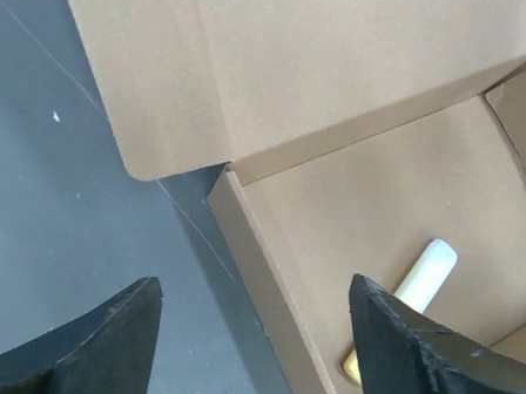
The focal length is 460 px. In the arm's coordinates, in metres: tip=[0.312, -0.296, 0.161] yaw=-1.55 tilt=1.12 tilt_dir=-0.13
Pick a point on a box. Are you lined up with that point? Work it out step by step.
Box: pixel (383, 100)
Going straight down, the gripper lands at: (188, 310)
Offset right in the picture ~ 0.098 m
Offset up in the picture ~ 0.117 m
Picture right, in the arm's axes = (cos(yaw), sin(yaw)) = (cos(-1.55), sin(-1.55)) = (0.021, -1.000)
Picture up, in the arm's axes = (-sin(yaw), cos(yaw)) = (1.000, 0.021)
Move = offset right * picture right + offset up * picture up = 0.098 * (0.021, -1.000) + 0.117 * (1.000, 0.021) = (0.119, -0.096) m
Goal = tip + move = (0.312, -0.296) + (0.119, -0.096) = (0.431, -0.392) m
Distance to move = sqrt(0.119**2 + (-0.096)**2) = 0.153 m
Lined up (within 0.02 m)? 0.153 >= 0.02, so no
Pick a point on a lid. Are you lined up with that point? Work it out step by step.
Lid: pixel (229, 53)
Going straight down, the gripper lands at: (188, 310)
Offset right in the picture ~ 0.002 m
Offset up in the picture ~ 0.117 m
Picture right, in the arm's axes = (cos(yaw), sin(yaw)) = (cos(-1.55), sin(-1.55)) = (0.021, -1.000)
Picture up, in the arm's axes = (-sin(yaw), cos(yaw)) = (1.000, 0.021)
Move = offset right * picture right + offset up * picture up = 0.002 * (0.021, -1.000) + 0.117 * (1.000, 0.021) = (0.117, 0.000) m
Goal = tip + move = (0.312, -0.296) + (0.117, 0.000) = (0.429, -0.296) m
Distance to move = sqrt(0.117**2 + 0.000**2) = 0.117 m
Lined up (within 0.02 m)? 0.117 >= 0.02, so no
